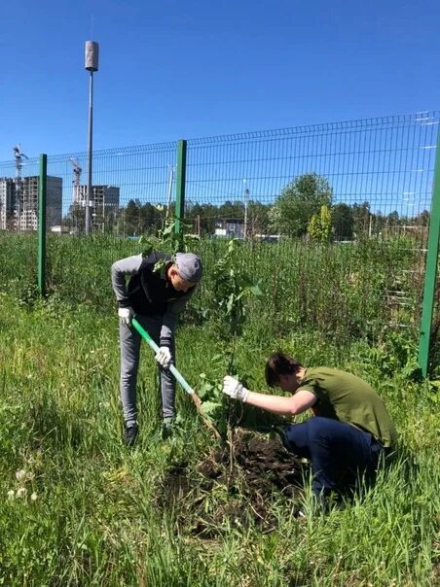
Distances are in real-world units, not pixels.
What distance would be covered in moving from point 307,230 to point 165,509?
383cm

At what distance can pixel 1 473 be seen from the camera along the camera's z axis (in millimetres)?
3049

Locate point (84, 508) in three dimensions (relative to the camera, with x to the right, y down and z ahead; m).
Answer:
(-0.63, 1.00, 2.59)

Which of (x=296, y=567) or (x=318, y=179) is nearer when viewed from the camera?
(x=296, y=567)

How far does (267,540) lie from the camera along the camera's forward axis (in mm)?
2502

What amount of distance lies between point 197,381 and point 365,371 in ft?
5.02

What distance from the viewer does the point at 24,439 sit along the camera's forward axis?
3367 millimetres

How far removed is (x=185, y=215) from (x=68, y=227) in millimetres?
2791

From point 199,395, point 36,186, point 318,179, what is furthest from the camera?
point 36,186

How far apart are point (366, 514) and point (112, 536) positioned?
1.18 m

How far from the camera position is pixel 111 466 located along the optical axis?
3.29 metres

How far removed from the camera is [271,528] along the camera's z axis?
2.65 metres

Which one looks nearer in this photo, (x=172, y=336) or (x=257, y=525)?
(x=257, y=525)

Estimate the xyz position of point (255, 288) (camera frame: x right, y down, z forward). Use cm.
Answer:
(19, -3, 302)

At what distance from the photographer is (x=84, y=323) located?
22.4 feet

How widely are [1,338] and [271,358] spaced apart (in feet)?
12.6

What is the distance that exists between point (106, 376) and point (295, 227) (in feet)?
8.66

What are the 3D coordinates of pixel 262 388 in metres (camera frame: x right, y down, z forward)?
(0.34, 0.77, 4.48)

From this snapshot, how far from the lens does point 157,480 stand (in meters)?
3.03

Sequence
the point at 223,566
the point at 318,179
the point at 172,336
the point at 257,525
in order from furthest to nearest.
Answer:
the point at 318,179 → the point at 172,336 → the point at 257,525 → the point at 223,566

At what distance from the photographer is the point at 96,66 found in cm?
1256

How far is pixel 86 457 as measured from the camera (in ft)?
11.1

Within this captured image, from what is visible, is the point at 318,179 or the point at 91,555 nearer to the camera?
the point at 91,555
